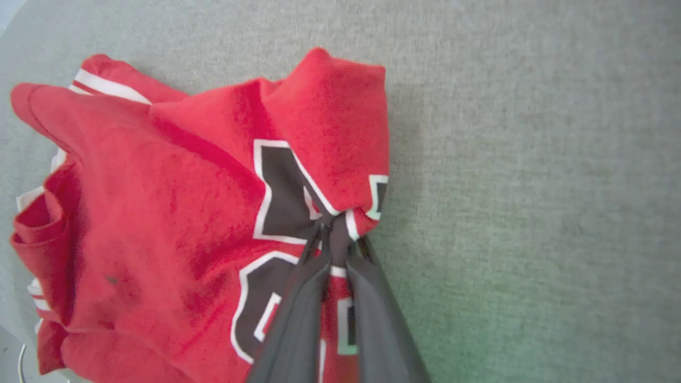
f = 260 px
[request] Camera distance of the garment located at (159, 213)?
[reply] 104 mm, roughly.
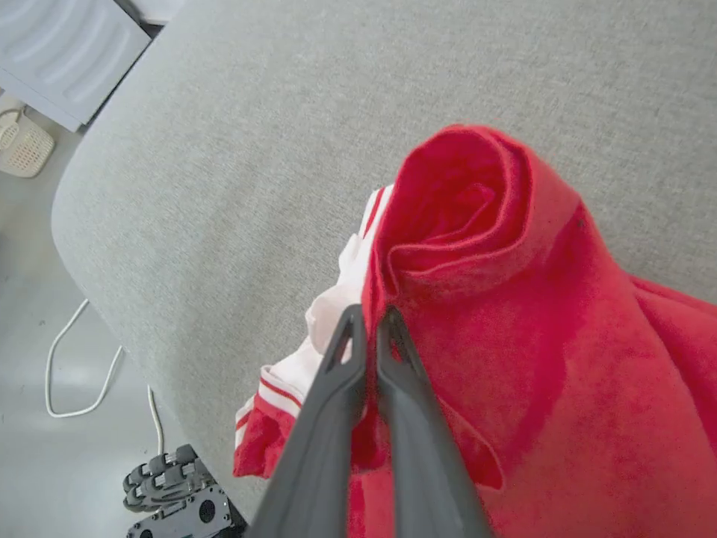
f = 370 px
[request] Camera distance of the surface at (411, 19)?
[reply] 225 mm, roughly.
